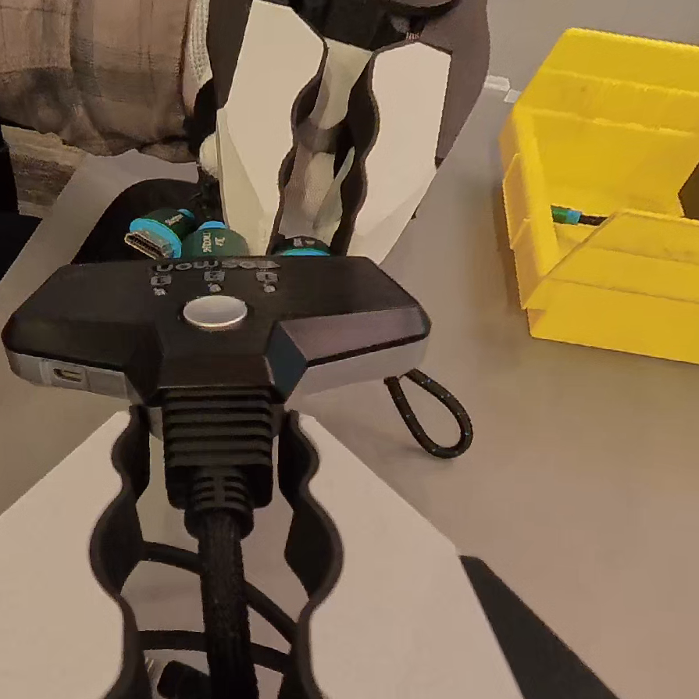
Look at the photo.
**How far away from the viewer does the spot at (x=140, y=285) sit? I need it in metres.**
About 0.151 metres

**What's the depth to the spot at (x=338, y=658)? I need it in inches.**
About 2.8 inches

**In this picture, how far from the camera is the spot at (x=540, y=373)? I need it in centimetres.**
About 44.3 centimetres

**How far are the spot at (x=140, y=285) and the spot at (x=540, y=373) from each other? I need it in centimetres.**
About 33.8 centimetres

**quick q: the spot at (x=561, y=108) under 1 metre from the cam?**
Yes

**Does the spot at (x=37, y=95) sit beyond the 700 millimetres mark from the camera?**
No

